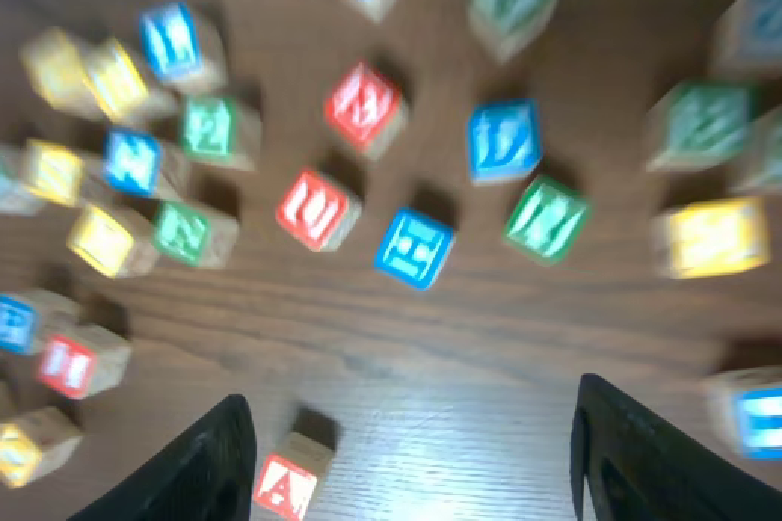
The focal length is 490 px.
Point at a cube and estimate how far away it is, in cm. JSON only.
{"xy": [420, 239], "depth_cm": 24.3}
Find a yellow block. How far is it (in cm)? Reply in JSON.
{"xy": [717, 228], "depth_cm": 21.6}
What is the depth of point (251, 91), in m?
0.29
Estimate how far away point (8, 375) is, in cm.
33.1
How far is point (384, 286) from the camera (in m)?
0.28
